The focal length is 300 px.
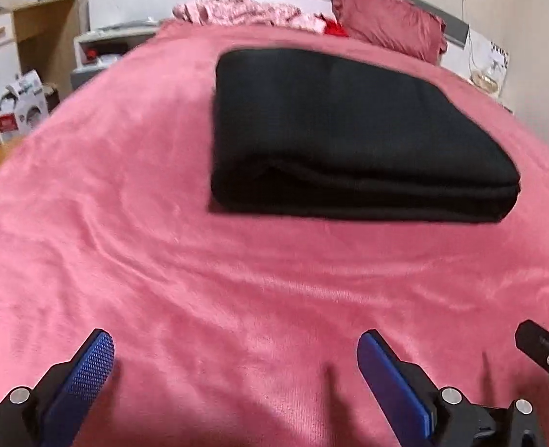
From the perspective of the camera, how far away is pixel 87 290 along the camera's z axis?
0.484 feet

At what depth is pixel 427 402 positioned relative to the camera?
0.065 metres

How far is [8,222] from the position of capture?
17.2cm

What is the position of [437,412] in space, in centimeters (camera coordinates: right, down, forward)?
(4.8, 5.1, 6.3)

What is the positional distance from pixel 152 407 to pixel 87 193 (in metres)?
0.170

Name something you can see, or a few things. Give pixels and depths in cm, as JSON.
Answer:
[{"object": "pink bed", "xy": [188, 275], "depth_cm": 17.0}]

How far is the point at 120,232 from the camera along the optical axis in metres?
0.181

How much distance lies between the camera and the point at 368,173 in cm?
19.5

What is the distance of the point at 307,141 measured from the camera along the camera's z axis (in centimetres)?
18.8

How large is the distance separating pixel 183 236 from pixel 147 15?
167.9 cm

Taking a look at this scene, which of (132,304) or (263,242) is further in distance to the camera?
(263,242)

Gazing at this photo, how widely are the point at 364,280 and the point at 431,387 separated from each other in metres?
0.116

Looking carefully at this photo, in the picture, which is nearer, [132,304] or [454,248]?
[132,304]

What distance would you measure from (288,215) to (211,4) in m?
1.321

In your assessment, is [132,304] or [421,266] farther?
[421,266]

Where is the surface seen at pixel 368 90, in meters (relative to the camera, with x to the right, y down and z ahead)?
(0.094, -0.129, 0.261)

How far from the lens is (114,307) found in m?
0.145

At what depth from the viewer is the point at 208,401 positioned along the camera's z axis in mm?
121
